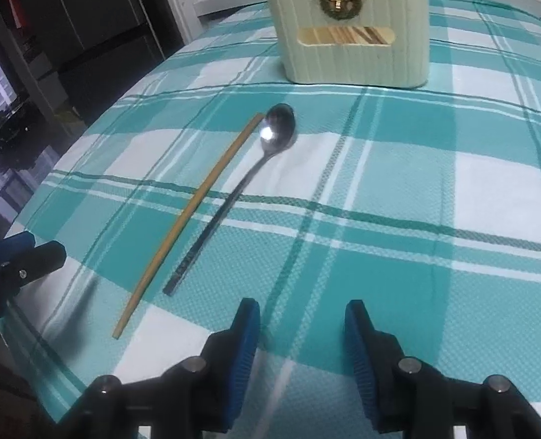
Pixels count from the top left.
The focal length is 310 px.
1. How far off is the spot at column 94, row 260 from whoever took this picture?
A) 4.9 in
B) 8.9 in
B) 8.9 in
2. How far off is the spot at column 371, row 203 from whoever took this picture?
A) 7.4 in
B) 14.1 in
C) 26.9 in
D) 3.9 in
A) 7.4 in
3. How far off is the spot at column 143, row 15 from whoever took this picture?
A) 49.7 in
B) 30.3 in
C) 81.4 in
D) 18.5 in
B) 30.3 in
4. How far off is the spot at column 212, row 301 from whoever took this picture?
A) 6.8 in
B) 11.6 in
A) 6.8 in
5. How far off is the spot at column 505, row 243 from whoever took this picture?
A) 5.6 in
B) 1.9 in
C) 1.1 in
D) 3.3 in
A) 5.6 in
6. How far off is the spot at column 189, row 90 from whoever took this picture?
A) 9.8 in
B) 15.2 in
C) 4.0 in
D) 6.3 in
B) 15.2 in
